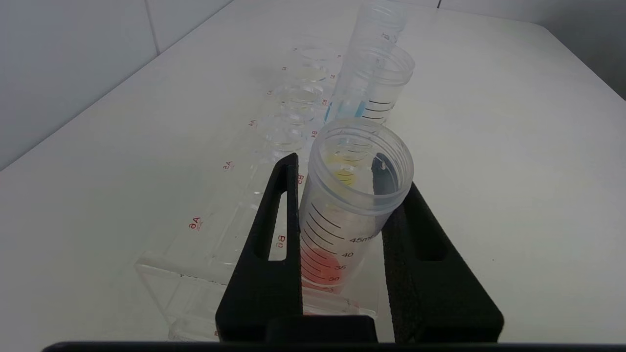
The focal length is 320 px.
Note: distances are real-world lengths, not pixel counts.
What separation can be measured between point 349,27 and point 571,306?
0.48m

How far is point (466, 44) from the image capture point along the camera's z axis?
1.698ft

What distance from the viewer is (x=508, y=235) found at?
0.23 meters

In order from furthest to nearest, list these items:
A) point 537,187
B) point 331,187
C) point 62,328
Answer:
1. point 537,187
2. point 62,328
3. point 331,187

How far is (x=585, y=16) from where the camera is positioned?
60.3cm

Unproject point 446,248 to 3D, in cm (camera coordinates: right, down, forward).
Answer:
(3.5, 1.9, 8.0)

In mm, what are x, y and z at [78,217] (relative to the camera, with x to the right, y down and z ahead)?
(-158, 30, 214)

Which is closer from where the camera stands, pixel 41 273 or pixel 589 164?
pixel 41 273

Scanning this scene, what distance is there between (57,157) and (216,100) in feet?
0.48

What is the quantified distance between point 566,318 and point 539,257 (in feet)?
0.14

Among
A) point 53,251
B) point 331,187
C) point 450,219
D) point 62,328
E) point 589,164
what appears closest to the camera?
point 331,187

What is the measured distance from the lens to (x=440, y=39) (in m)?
0.52

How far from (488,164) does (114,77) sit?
0.39m

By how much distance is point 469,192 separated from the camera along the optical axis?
26.4 centimetres

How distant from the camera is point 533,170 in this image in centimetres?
29.2

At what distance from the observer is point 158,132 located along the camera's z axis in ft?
0.94

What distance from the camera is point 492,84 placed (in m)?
0.42

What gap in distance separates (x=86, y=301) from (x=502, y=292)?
0.818ft

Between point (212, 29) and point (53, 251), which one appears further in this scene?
point (212, 29)

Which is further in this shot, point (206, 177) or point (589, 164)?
point (589, 164)

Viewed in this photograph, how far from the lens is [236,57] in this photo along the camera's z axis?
0.41 m

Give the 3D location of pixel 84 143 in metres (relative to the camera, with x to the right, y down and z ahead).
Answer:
(-0.193, -0.026, 0.267)

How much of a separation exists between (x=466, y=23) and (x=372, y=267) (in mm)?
582
